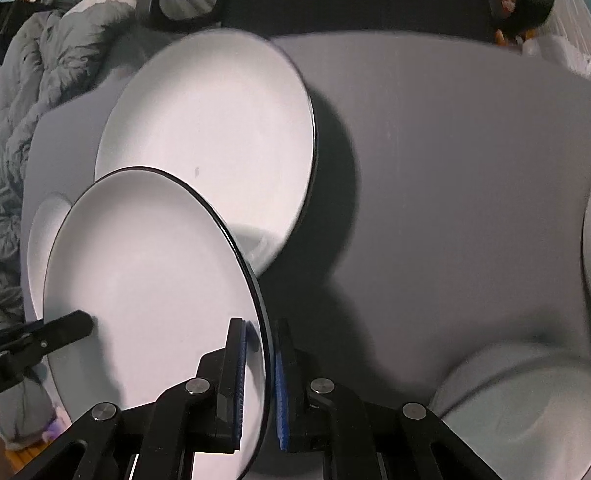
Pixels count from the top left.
If I'm looking through this camera, how far away is point (444, 226) (m)? Round it. -> Around 0.14 meters.
Q: distance between point (355, 287) and point (314, 285) (m)? Round it. -> It's about 0.02 meters.
Which would the camera see as farther away: point (233, 457) or point (326, 215)? -> point (326, 215)
Estimate depth: point (303, 235). Use m. Round it. -> Looks like 0.16 meters.
Length of the straight line joining point (444, 226) and point (233, 457) (m)? Round it. -> The distance is about 0.14 meters.
